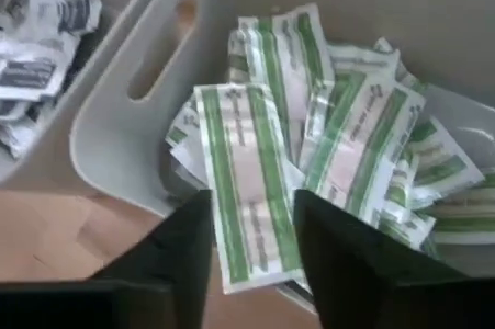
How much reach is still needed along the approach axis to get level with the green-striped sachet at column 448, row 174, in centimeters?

Along the gripper's pointing direction, the green-striped sachet at column 448, row 174 lies ahead of the fingertips by 4.1 cm.

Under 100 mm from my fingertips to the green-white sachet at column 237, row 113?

Yes.

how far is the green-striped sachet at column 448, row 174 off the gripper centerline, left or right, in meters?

To line the gripper up with the green-striped sachet at column 448, row 174, it needs to move 0.085 m to the right.

